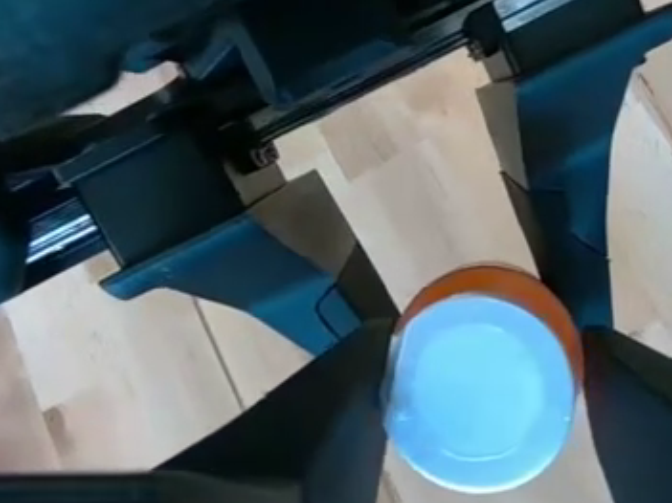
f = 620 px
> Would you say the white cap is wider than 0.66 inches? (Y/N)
Y
